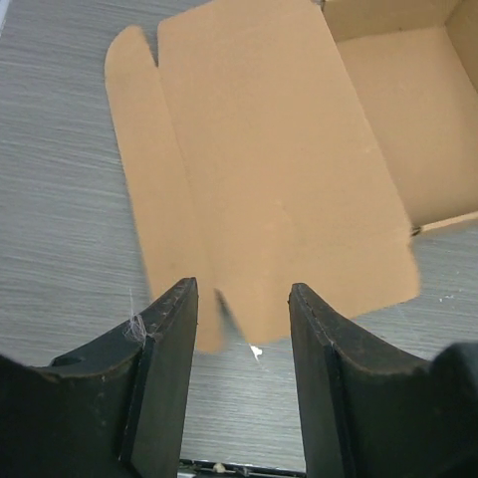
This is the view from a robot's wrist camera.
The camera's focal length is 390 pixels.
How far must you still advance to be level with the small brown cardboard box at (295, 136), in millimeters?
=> about 225 millimetres
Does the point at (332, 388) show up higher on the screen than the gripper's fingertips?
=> no
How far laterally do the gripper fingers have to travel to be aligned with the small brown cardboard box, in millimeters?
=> right: 48 millimetres
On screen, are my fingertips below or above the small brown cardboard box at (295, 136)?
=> below
